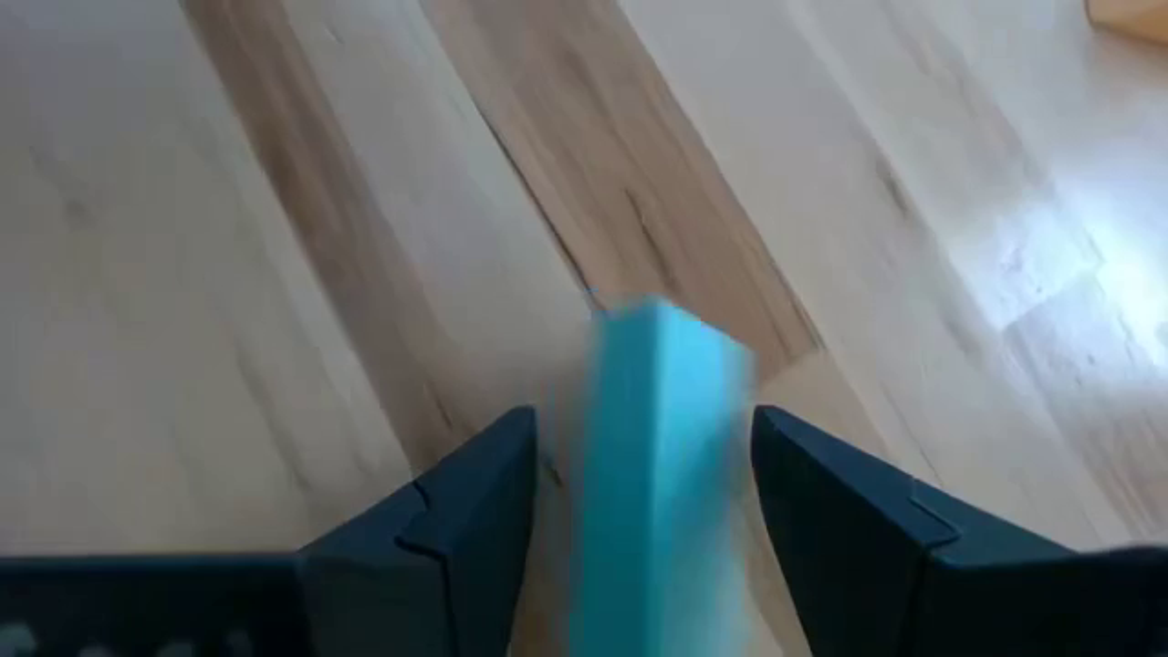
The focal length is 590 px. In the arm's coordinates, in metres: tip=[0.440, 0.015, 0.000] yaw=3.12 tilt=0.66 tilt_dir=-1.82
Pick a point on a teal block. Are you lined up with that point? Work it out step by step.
Teal block: pixel (659, 455)
Spot straight below the gripper: (652, 431)
Gap right in the picture ≈ -0.002 m
Gap up in the picture ≈ -0.005 m
Picture right, in the arm's axes = (cos(yaw), sin(yaw)) = (cos(3.12), sin(3.12)) = (-1.000, 0.022)
Picture up, in the arm's axes = (-sin(yaw), cos(yaw)) = (-0.022, -1.000)
Move = gap right · picture right + gap up · picture up = -0.002 · (-1.000, 0.022) + (-0.005) · (-0.022, -1.000) = (0.002, 0.005) m
Target = tip + move = (0.440, 0.015) + (0.002, 0.005) = (0.442, 0.020) m
Distance to move = √(0.002² + 0.005²) = 0.005 m
Lined up (within 0.02 m)? 0.005 < 0.02, so yes
